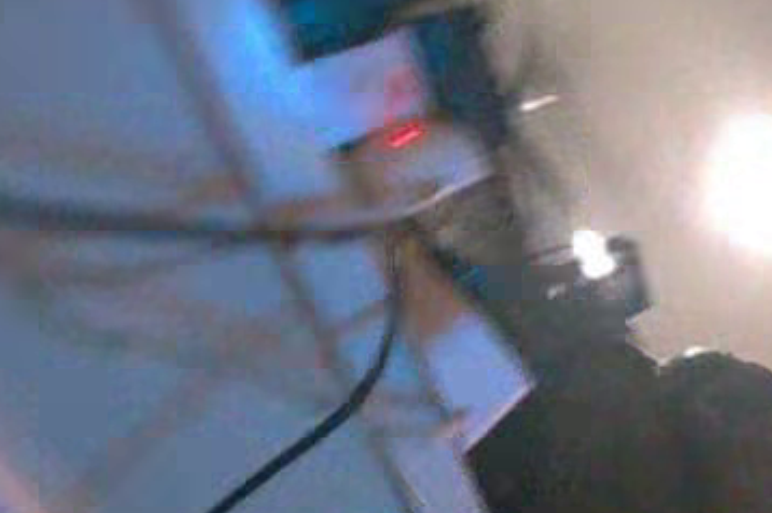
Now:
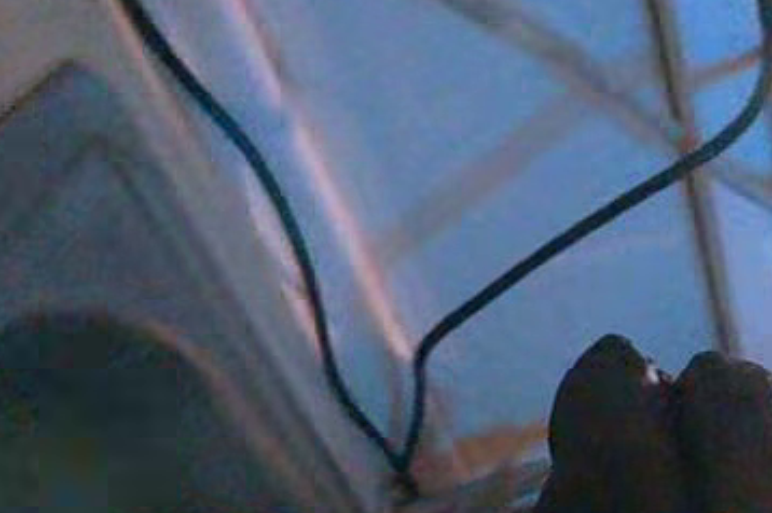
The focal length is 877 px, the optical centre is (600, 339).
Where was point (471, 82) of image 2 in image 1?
[127, 363]
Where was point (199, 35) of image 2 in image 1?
out of view
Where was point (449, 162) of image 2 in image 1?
[118, 431]
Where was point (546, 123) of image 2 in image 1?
[207, 385]
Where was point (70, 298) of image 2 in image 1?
out of view
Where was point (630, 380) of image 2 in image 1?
on the gripper
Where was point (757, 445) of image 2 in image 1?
on the gripper
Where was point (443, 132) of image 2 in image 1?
[107, 407]
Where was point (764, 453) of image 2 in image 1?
on the gripper
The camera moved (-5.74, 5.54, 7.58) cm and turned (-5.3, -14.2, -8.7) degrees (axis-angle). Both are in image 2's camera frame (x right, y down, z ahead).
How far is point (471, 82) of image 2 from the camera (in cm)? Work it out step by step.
Same point in image 1: (127, 363)
Lens distortion: small
Without the rotation = (127, 363) rotated by (5.3, 14.2, 8.7) degrees = (384, 233)
Parallax in y = 233 - 82 = 151 px
Pixels from centre = 233 - 339 = -106 px
Depth = (focal length · move down - pixels from centre · move ahead) / parallax = (877 · 5.54 - (-106) · 7.58) / 151 = (4858.58 - (-803.48)) / 151 = 5662.06 / 151 = 37.5 cm
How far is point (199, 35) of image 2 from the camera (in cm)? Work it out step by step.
Same point in image 1: out of view, so can't triangulate
Estimated depth ≈ 34.0 cm
